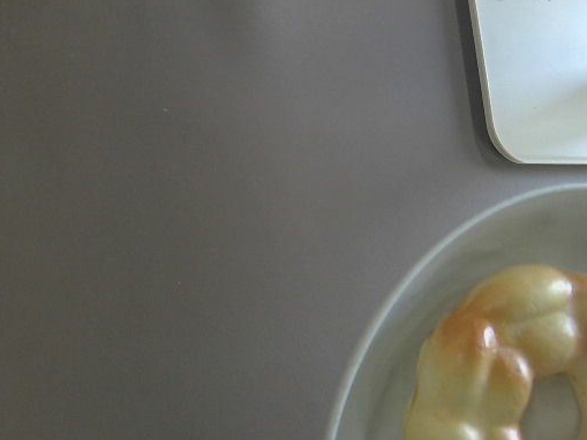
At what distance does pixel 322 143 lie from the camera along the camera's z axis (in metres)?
0.398

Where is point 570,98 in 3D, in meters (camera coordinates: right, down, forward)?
(0.260, -0.115, 0.510)

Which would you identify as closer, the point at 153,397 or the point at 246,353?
the point at 153,397

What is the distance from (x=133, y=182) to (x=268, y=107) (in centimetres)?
11.1

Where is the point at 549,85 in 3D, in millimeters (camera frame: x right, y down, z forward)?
(237, -124, 501)

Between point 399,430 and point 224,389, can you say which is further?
point 224,389

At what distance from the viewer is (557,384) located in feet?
0.620

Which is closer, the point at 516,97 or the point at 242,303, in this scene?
the point at 242,303

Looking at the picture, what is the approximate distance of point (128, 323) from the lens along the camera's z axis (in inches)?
12.75

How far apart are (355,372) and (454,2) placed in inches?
15.67

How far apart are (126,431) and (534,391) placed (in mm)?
231

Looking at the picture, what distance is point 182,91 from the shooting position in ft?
1.188

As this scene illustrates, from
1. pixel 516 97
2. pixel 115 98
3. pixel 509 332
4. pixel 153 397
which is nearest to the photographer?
pixel 509 332

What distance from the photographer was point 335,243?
1.274 feet

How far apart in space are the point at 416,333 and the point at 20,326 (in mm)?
229

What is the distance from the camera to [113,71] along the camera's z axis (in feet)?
1.134

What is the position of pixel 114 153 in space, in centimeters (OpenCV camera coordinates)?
(-11.3, -4.2, 33.7)

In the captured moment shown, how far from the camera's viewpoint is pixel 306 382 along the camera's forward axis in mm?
362

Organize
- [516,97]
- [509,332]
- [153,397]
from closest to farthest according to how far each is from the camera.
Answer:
[509,332] < [153,397] < [516,97]

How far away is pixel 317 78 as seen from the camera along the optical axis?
406 millimetres

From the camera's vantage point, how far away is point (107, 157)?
13.21 inches

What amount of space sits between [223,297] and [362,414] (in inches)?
7.18

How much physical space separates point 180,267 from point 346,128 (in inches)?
6.49
